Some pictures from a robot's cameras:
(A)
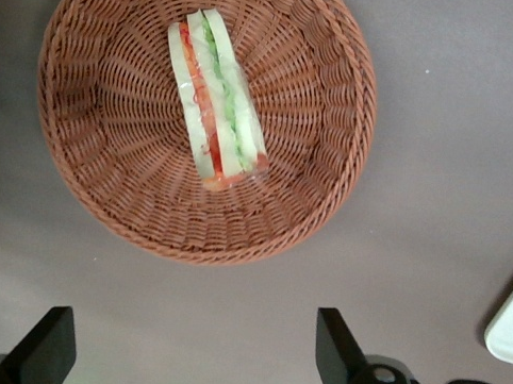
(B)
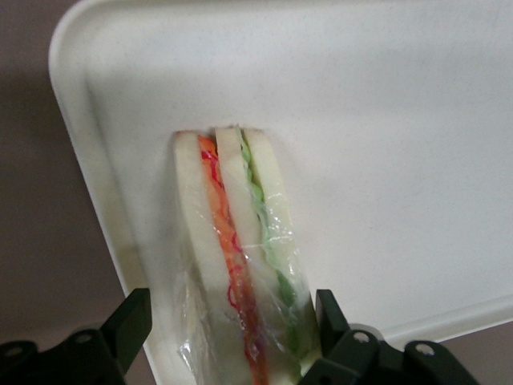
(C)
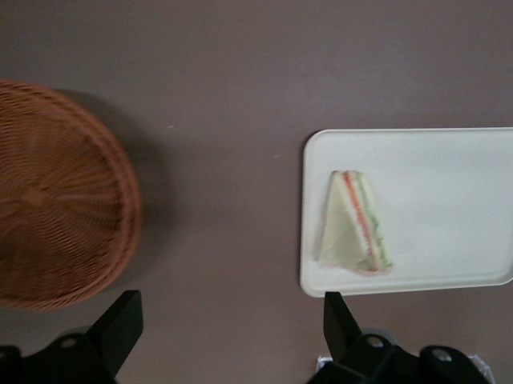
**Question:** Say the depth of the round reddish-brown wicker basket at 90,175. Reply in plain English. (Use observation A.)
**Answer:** 39.5 cm from the camera.

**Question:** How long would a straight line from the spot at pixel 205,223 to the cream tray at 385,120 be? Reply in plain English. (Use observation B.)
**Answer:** About 12.5 cm.

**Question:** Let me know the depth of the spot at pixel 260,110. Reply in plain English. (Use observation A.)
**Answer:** It's roughly 37.9 cm from the lens.

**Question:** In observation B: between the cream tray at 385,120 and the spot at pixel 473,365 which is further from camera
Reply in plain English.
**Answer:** The spot at pixel 473,365 lies farther out.

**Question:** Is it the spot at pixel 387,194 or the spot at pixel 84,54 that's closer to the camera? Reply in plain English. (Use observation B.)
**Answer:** The spot at pixel 84,54 sits closer.

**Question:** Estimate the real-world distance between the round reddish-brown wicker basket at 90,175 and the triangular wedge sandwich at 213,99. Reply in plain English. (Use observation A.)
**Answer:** 17.0 cm or so.

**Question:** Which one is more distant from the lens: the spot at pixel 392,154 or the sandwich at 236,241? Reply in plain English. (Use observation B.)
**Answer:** The farther one is the spot at pixel 392,154.

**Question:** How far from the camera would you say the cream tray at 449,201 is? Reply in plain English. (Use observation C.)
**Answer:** Estimated at 48.6 cm.

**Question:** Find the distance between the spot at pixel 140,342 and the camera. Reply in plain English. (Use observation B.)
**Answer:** Roughly 13.7 cm.

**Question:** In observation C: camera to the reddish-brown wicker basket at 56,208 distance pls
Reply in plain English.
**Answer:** Close to 42.1 cm.

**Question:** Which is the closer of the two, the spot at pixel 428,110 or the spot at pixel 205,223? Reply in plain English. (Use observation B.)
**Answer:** Closer: the spot at pixel 205,223

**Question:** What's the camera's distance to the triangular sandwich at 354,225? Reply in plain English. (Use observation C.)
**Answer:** Close to 45.7 cm.

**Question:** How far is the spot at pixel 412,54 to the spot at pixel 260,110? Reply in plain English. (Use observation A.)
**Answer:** Roughly 14.3 cm in a straight line.

